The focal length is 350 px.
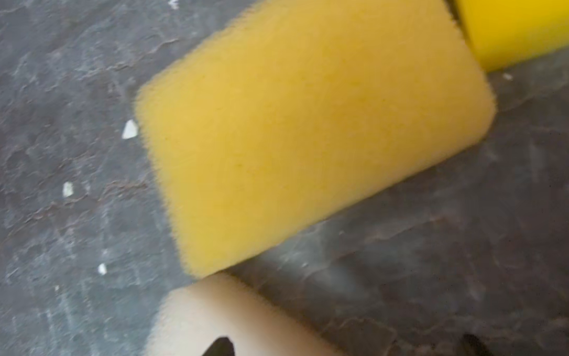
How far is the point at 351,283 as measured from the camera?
13.0 centimetres

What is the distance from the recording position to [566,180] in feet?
0.32

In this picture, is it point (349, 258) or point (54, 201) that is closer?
point (349, 258)

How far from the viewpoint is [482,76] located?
0.09 m

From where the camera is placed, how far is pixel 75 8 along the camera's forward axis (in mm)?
198

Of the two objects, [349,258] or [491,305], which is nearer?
[491,305]

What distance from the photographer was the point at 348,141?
103mm

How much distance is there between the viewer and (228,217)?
0.12 meters

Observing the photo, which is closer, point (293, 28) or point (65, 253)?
point (293, 28)

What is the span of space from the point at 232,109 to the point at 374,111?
0.05m

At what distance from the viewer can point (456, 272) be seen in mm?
112

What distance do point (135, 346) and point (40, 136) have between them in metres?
0.12

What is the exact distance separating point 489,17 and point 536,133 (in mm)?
40

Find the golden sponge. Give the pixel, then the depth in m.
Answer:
[312,92], 0.109 m

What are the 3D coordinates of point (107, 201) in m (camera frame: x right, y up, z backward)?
(-0.082, -0.010, -0.186)

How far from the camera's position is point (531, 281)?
101 millimetres

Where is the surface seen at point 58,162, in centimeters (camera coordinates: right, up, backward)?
(-11.3, 0.9, -20.3)

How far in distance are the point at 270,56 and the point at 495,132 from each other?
0.08 meters
